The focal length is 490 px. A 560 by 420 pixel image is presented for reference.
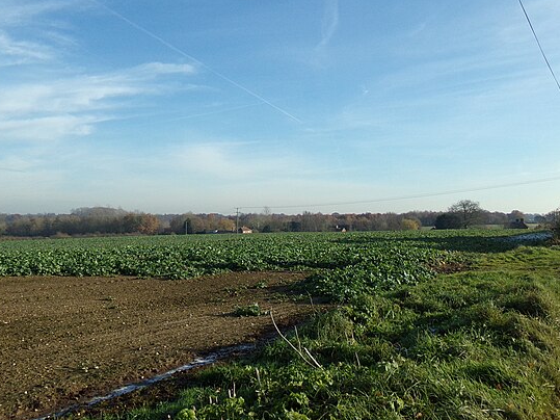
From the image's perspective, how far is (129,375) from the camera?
6.66m

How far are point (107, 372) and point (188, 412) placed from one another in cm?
349

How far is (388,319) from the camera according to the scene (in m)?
9.16

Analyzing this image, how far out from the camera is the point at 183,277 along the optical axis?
757 inches

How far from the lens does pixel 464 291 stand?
11476mm

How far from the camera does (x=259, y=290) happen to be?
1544 cm

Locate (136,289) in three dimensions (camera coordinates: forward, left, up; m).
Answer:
(16.23, 4.89, -2.72)

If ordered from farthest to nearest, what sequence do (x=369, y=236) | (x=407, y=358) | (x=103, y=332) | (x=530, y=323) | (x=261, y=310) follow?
1. (x=369, y=236)
2. (x=261, y=310)
3. (x=103, y=332)
4. (x=530, y=323)
5. (x=407, y=358)

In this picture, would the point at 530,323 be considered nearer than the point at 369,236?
Yes

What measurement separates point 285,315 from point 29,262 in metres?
17.3

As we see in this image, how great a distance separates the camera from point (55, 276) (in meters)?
21.0

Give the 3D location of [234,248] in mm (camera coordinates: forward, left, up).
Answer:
(32776, 3134, -2688)

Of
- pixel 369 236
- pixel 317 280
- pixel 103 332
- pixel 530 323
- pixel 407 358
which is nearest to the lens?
pixel 407 358

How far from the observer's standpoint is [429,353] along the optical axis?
238 inches

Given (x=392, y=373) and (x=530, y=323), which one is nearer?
(x=392, y=373)

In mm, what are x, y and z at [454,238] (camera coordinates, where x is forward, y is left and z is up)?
(43185, -15134, -2568)

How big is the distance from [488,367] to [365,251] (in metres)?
20.5

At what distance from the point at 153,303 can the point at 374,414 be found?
10409 millimetres

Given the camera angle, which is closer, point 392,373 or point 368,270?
point 392,373

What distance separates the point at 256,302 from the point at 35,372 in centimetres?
713

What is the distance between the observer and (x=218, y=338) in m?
8.95

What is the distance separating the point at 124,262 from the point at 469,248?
21.1 meters

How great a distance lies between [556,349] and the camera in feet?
22.5
